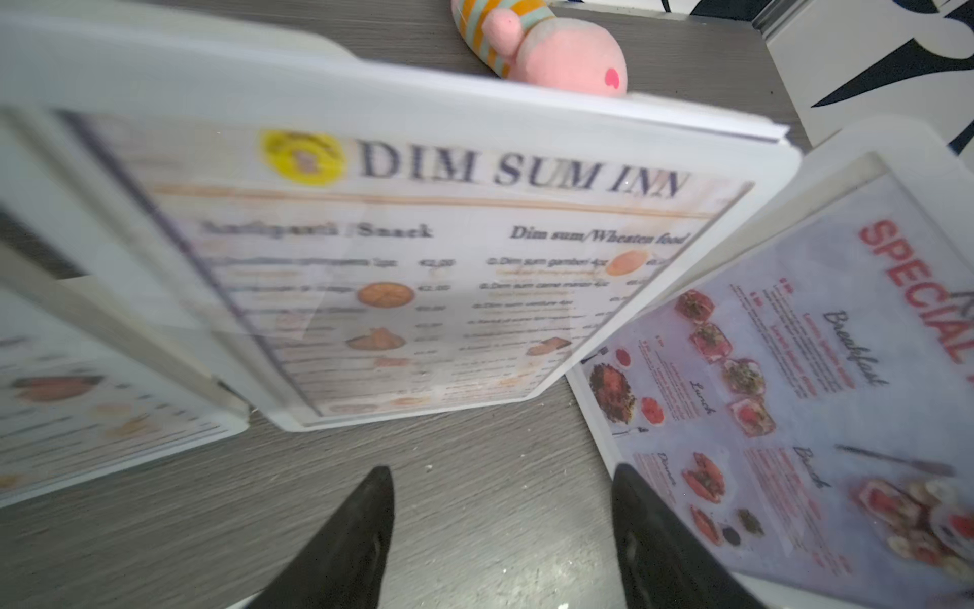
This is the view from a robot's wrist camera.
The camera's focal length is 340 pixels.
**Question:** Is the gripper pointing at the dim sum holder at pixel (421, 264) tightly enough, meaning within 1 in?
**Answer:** no

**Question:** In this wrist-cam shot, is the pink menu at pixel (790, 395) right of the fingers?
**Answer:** yes

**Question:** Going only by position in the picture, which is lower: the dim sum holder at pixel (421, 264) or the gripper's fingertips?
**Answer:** the gripper's fingertips

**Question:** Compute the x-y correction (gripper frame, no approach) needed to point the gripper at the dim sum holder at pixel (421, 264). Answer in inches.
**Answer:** left 0.8 in; up 2.0 in

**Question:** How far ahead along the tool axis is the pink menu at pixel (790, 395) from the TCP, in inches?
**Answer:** 2.1 in

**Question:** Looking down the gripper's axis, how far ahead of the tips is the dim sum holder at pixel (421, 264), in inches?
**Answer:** 1.1 in

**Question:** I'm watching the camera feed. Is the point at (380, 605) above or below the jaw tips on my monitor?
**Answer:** below

